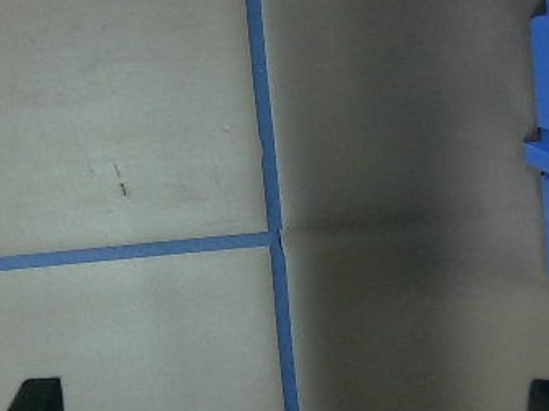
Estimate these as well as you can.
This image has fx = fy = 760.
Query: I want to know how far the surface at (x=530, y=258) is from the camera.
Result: 52.8 cm.
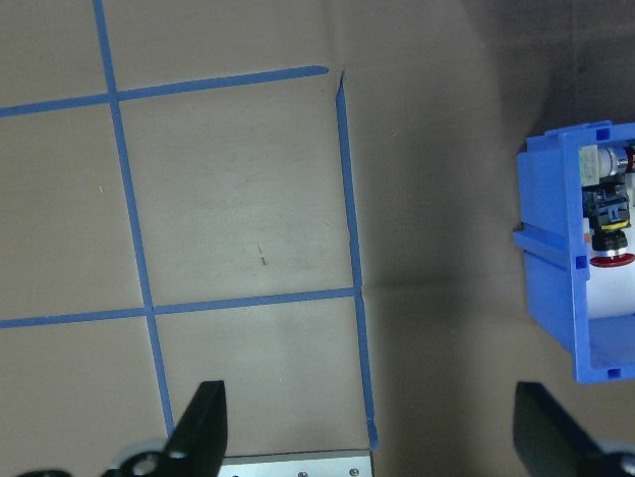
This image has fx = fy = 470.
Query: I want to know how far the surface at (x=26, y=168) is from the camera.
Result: 52.2 cm.
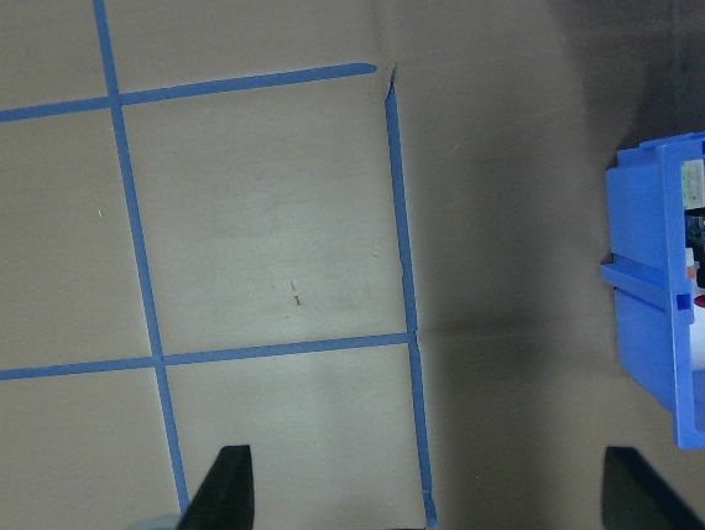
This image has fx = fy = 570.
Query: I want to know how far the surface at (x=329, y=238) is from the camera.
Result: 51.0 cm.
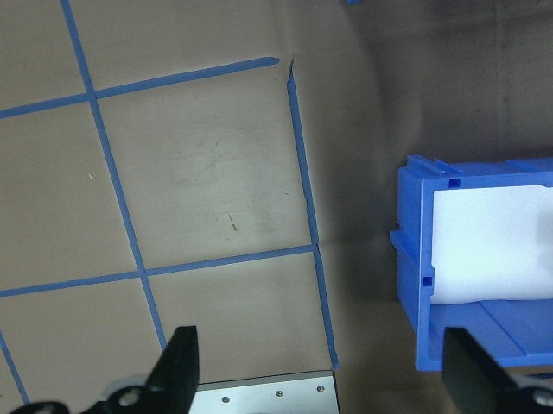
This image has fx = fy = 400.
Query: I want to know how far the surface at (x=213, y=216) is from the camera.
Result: 51.8 cm.
